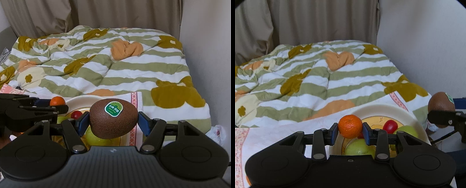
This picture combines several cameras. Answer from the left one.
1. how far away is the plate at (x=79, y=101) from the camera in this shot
About 29.1 centimetres from the camera.
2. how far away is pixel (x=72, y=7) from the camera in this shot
About 94.6 centimetres from the camera.
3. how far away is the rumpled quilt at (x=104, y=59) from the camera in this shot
About 67.9 centimetres from the camera.
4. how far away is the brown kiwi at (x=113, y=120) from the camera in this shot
About 11.6 centimetres from the camera.
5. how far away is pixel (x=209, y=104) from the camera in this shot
About 56.9 centimetres from the camera.
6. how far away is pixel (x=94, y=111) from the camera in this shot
About 12.6 centimetres from the camera.
